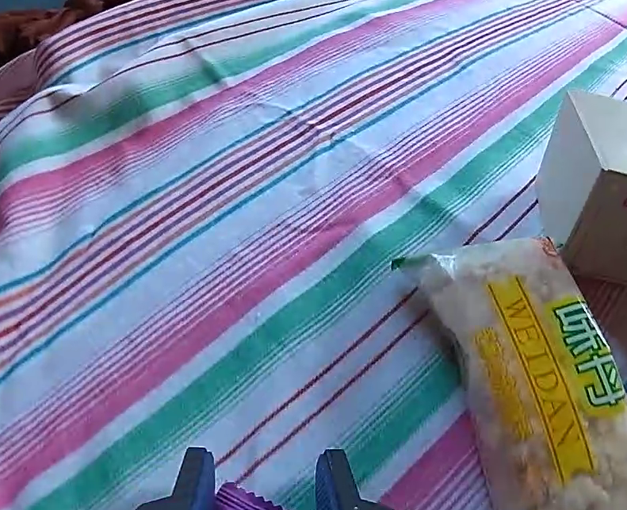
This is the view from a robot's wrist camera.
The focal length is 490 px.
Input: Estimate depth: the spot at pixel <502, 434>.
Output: 4.3 inches
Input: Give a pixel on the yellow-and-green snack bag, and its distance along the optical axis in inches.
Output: <544, 407>, 4.3 inches
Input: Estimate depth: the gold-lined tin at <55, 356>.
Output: no gold-lined tin visible
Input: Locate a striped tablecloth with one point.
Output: <187, 224>
